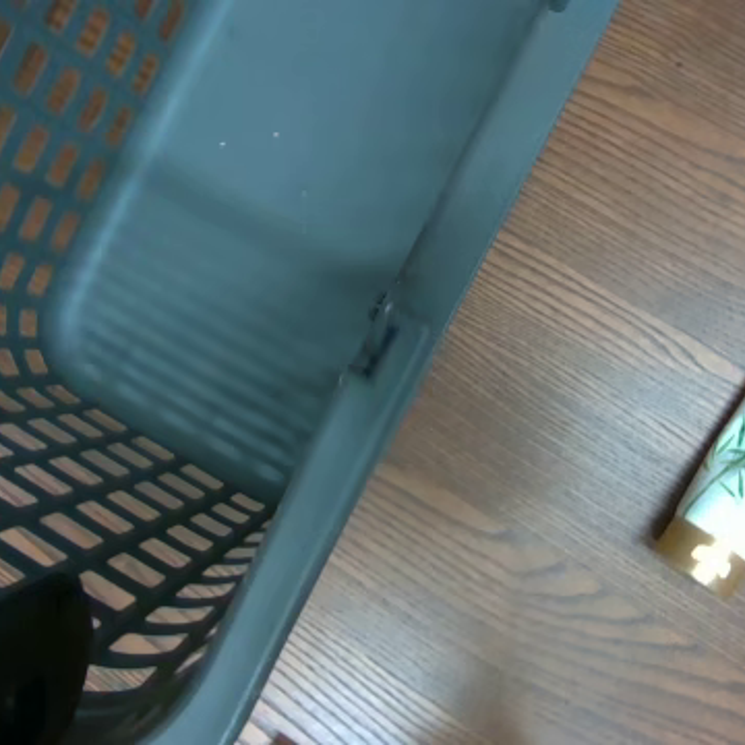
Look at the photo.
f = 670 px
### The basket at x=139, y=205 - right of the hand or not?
No

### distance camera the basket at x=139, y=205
Roughly 18.3 inches

